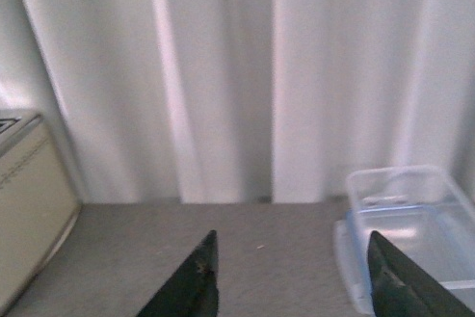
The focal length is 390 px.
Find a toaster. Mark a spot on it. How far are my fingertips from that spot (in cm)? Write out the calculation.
Where the fingertips would meet: pixel (283, 241), depth ≈ 10.0 cm
Toaster: pixel (13, 203), depth ≈ 44.2 cm
Ahead = object depth − fingertip depth = 44.2 − 10.0 = 34.2 cm
Right of the fingertips ≈ -28.8 cm
Down from the fingertips ≈ 3.4 cm
Total distance = √(ahead² + right² + down²) = √(34.2² + (-28.8)² + 3.4²) = 44.8 cm
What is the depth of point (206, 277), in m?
0.082
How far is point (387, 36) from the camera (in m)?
0.461
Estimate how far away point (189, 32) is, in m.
0.455
